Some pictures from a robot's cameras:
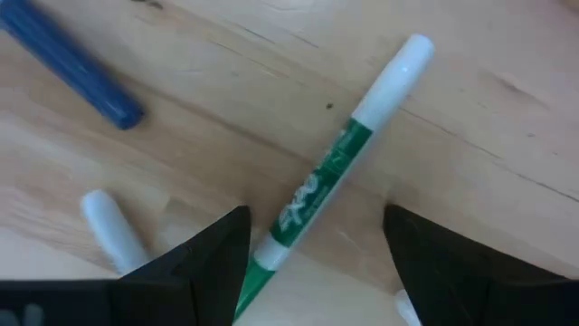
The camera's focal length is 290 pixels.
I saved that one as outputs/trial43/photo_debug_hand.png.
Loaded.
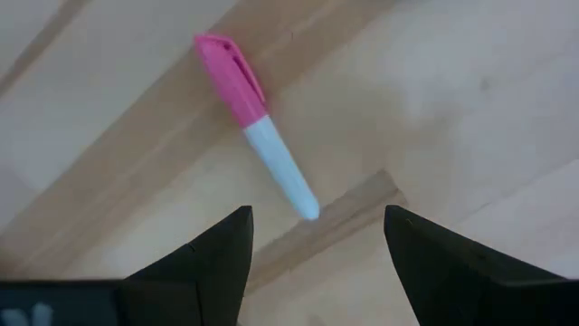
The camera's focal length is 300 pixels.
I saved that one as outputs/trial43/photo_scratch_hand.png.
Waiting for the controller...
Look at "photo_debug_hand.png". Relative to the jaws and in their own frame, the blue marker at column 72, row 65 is 78 millimeters to the left, 53 millimeters up and 0 millimeters back.
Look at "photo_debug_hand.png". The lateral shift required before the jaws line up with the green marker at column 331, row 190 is 3 millimeters to the right.
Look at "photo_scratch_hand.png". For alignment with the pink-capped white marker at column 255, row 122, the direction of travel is left.
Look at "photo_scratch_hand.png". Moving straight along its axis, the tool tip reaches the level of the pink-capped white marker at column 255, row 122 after 21 millimeters.
